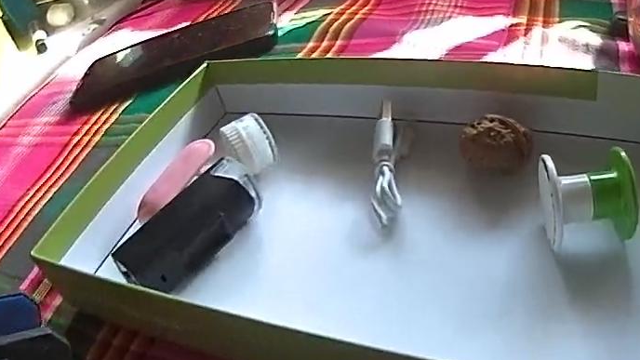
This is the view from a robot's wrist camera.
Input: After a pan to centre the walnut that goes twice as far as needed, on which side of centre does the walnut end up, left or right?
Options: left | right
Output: left
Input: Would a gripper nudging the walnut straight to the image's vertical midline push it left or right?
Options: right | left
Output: left
